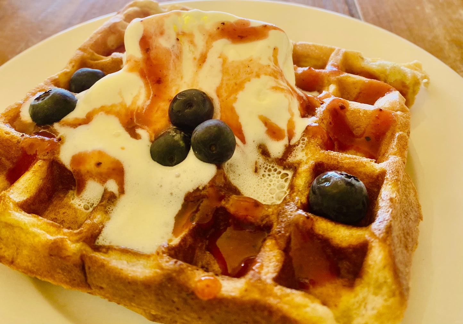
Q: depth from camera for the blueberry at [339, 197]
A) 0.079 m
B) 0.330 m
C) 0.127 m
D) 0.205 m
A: C) 0.127 m
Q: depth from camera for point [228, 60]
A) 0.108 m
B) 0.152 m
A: B) 0.152 m
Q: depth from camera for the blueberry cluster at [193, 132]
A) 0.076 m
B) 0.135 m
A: B) 0.135 m
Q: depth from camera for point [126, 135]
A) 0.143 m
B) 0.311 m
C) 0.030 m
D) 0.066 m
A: A) 0.143 m
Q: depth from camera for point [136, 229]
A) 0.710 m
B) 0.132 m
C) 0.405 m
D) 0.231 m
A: B) 0.132 m
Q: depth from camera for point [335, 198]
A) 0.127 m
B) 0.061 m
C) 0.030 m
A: A) 0.127 m
